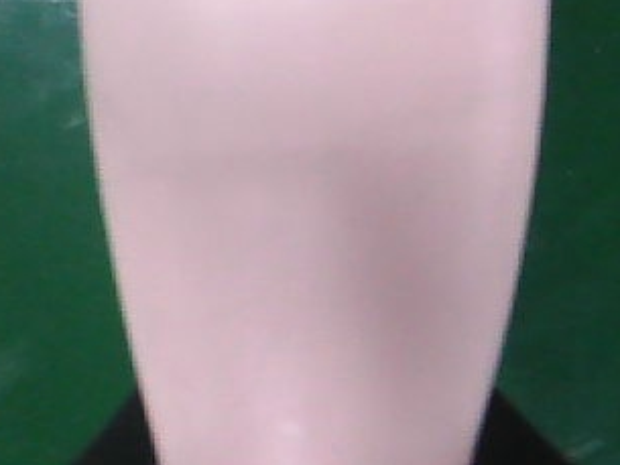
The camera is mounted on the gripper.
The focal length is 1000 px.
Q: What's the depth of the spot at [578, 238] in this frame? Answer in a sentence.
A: From the viewpoint of this photo, the spot at [578, 238] is 0.208 m away.
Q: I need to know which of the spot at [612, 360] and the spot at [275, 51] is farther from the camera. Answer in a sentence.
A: Comparing the spot at [275, 51] and the spot at [612, 360], the more distant object is the spot at [612, 360].
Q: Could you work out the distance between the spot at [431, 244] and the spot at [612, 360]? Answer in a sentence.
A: A straight line from the spot at [431, 244] to the spot at [612, 360] would be 0.145 m long.
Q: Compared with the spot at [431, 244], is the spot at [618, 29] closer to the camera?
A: Nope.
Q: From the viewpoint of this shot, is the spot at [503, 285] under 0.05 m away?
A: Nope.
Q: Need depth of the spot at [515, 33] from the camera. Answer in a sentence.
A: From the lens, the spot at [515, 33] is about 0.081 m away.
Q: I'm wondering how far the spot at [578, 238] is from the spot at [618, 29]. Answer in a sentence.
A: The distance of the spot at [618, 29] from the spot at [578, 238] is about 0.043 m.
